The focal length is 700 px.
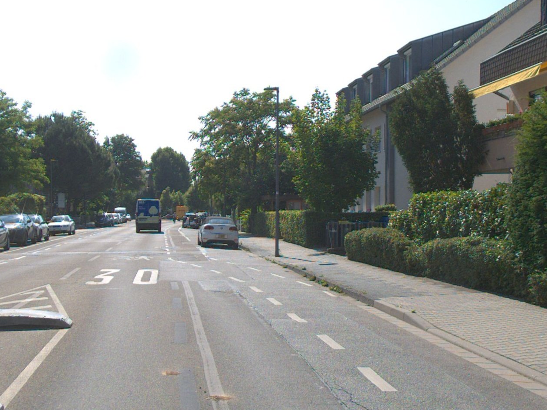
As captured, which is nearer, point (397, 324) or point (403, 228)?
point (397, 324)

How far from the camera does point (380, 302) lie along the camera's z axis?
12.7 m

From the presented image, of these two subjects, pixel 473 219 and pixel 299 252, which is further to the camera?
pixel 299 252

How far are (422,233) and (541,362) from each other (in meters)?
11.2

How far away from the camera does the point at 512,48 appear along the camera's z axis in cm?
2399

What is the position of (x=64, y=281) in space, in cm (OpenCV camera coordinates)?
(-502, 176, 1670)

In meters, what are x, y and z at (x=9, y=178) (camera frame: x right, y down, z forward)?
(-18.85, -1.78, 49.48)

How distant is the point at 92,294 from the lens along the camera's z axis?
1390cm

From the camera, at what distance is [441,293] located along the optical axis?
13.5m

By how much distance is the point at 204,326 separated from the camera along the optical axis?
10065 mm

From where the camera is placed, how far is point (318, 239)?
99.3ft

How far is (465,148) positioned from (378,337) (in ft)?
47.1

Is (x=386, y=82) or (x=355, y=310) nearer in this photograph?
(x=355, y=310)

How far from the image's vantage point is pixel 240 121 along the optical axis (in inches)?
2006

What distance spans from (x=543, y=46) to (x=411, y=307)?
474 inches

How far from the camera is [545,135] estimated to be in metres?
12.1

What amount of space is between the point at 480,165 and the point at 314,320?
13.4 m

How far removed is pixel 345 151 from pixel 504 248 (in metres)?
17.4

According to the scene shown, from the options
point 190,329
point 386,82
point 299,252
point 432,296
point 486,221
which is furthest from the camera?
point 386,82

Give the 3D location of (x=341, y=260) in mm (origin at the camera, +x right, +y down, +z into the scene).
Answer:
(2282, 1774, 23611)

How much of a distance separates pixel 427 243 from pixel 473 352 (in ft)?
33.1

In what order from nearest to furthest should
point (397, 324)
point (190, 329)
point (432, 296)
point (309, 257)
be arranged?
point (190, 329) < point (397, 324) < point (432, 296) < point (309, 257)

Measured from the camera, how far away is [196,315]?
36.2ft
